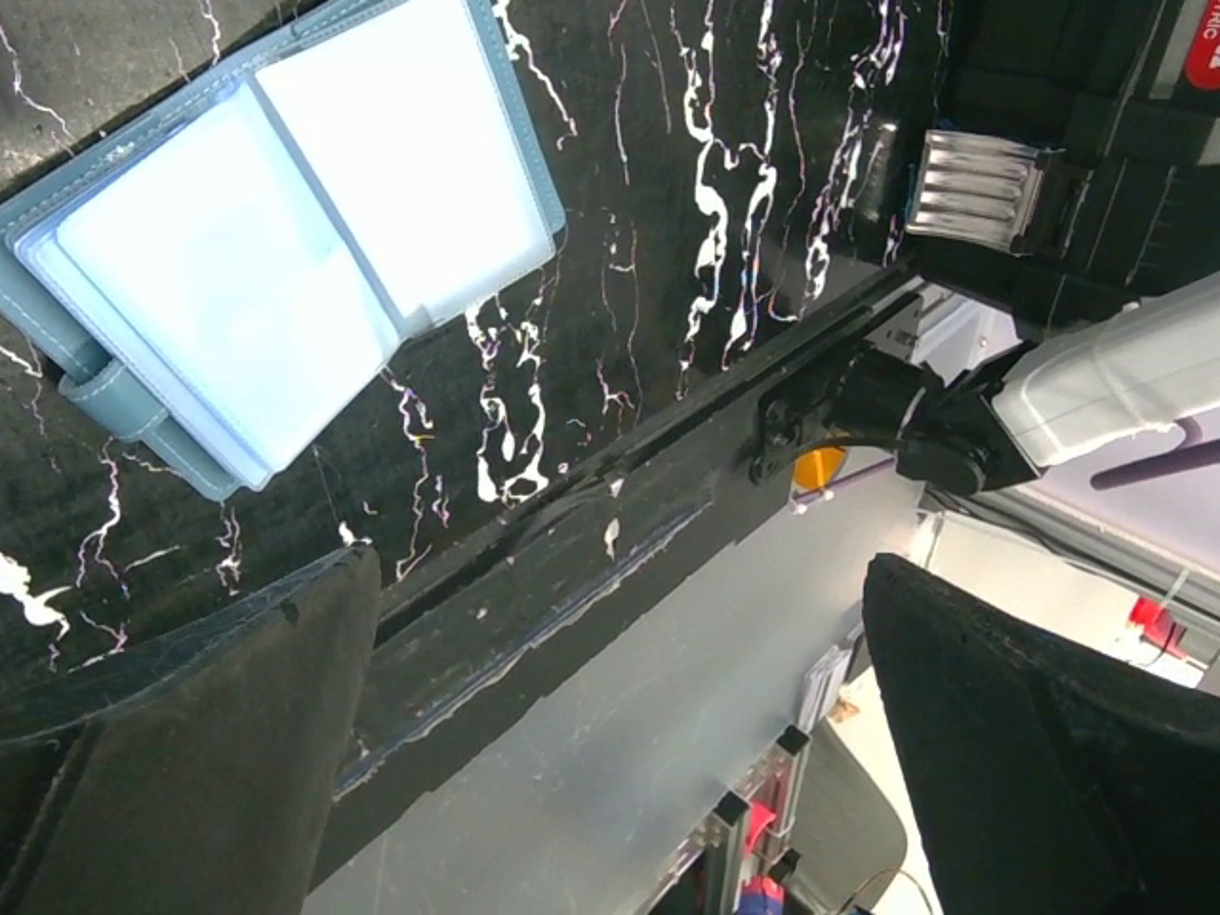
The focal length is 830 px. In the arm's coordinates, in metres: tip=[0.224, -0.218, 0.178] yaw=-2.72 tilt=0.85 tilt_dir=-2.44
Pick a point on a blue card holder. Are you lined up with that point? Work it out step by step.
Blue card holder: pixel (220, 265)
Where the gripper would land if lowered straight down: (232, 307)
Offset right in the picture ≈ 0.001 m
Offset up in the picture ≈ 0.012 m
Picture right, in the arm's axes = (cos(yaw), sin(yaw)) = (cos(-2.72), sin(-2.72)) = (-0.912, -0.409)
Picture up, in the arm's axes = (-sin(yaw), cos(yaw)) = (0.409, -0.912)
Move = offset right * picture right + offset up * picture up = 0.001 * (-0.912, -0.409) + 0.012 * (0.409, -0.912) = (0.004, -0.011) m
Goal = tip + move = (0.224, -0.218) + (0.004, -0.011) = (0.228, -0.229) m
Distance to move = sqrt(0.004^2 + (-0.011)^2) = 0.012 m
Lined up (within 0.02 m)? 0.012 < 0.02, so yes
